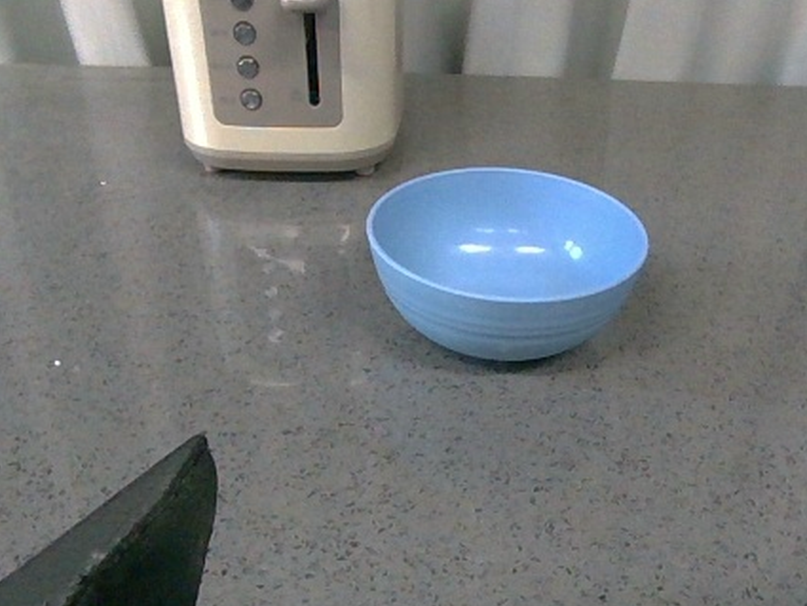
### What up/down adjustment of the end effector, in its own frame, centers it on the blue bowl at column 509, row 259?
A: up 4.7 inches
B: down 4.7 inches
B

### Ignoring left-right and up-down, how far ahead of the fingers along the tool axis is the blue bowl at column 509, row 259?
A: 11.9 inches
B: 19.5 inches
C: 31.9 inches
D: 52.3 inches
A

